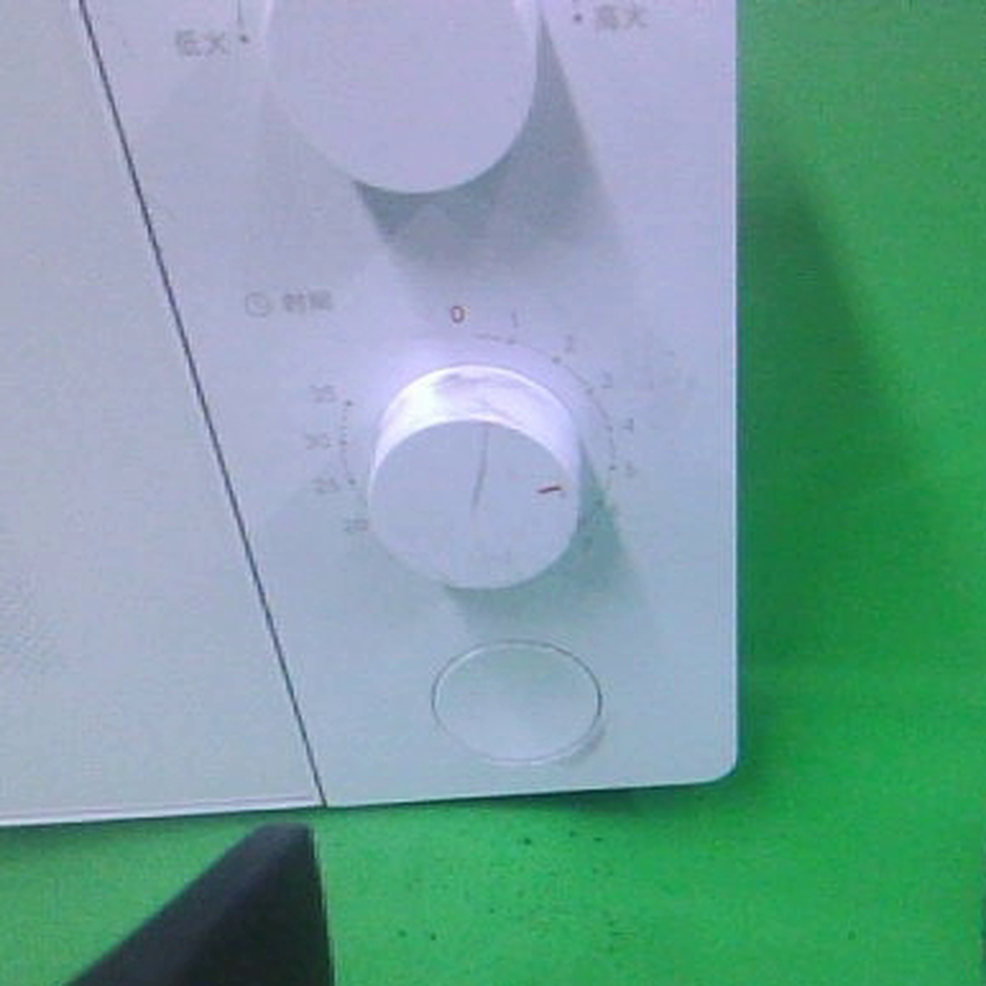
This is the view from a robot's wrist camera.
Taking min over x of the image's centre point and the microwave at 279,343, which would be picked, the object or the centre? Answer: the object
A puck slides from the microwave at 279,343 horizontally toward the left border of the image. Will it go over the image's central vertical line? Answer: no
